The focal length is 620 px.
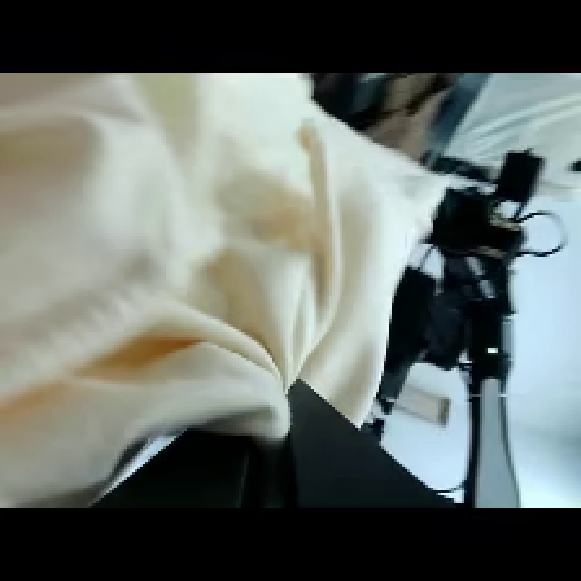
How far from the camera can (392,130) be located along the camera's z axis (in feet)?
2.926

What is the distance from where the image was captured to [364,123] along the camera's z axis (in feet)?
2.847

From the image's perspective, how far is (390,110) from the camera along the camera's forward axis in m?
0.858

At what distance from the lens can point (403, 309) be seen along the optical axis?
1971 millimetres

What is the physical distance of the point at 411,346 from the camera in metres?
2.036
